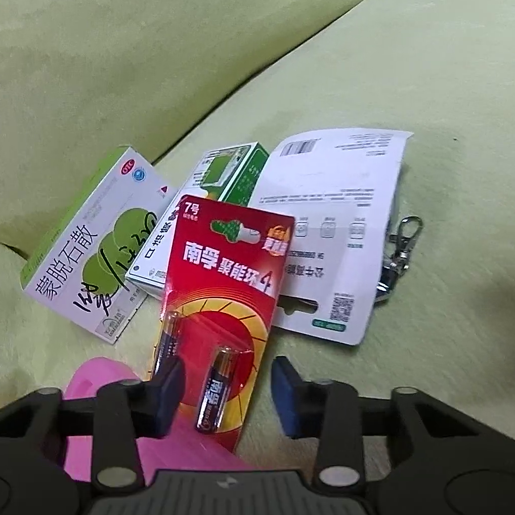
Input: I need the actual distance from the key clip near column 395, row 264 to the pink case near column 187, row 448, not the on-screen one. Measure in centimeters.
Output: Somewhere around 12.1cm.
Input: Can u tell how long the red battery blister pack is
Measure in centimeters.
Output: That's around 10.1cm.
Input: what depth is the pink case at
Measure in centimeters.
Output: It's 15.3cm away.
